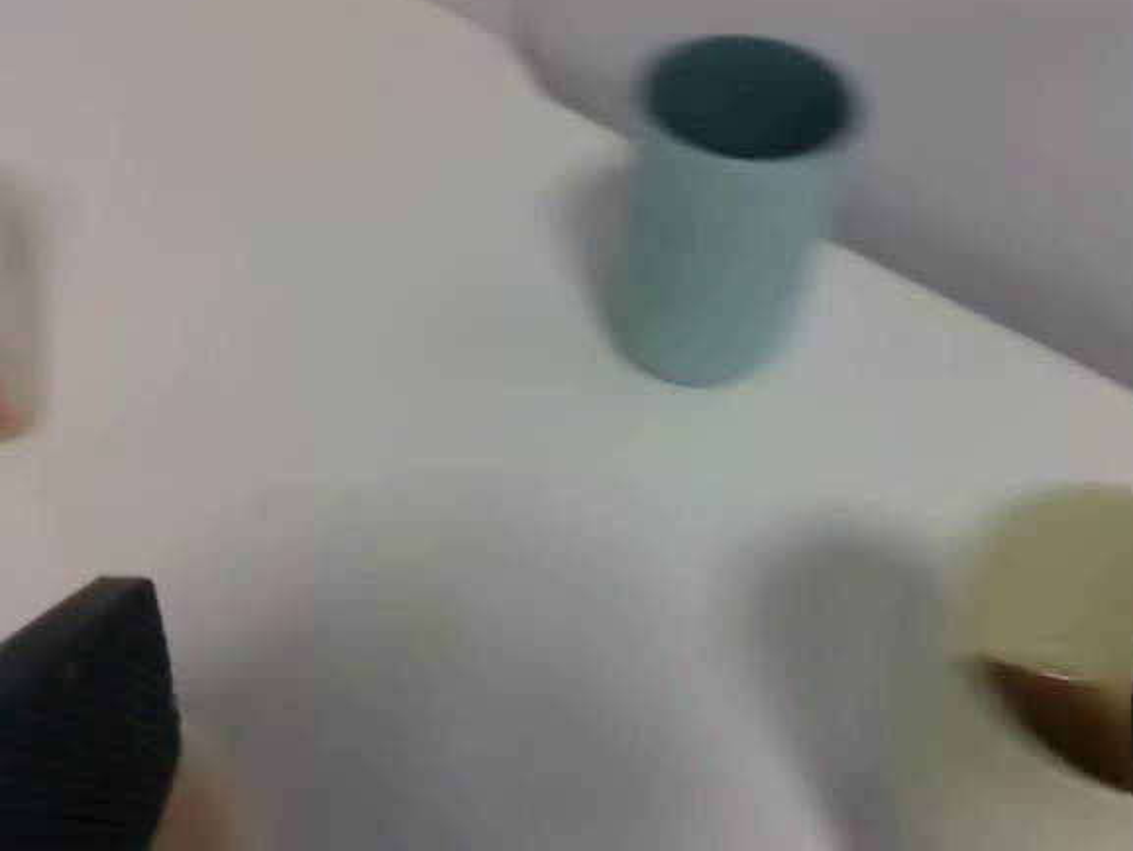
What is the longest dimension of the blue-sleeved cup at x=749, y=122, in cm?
11.8 cm

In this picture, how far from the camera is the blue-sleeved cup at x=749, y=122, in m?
0.397 m

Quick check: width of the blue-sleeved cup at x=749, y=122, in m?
0.060 m

